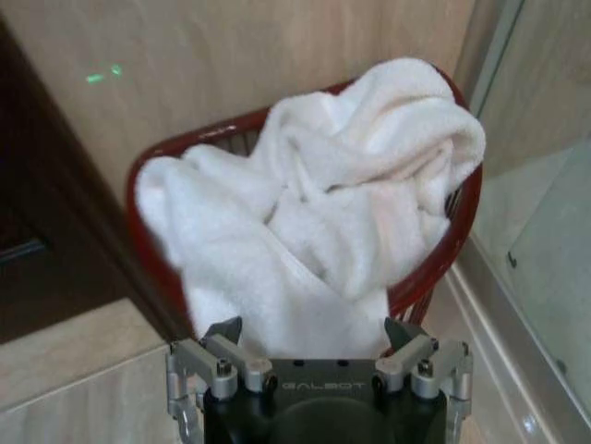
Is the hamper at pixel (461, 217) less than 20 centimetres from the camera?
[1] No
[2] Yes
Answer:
[1] No
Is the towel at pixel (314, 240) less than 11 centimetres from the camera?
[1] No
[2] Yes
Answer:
[1] No
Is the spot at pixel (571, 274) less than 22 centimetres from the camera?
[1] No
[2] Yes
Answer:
[1] No
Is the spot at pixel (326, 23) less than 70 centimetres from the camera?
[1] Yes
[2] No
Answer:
[1] Yes
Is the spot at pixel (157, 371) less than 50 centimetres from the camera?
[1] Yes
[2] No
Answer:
[2] No
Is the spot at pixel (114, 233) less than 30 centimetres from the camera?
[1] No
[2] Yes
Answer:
[1] No
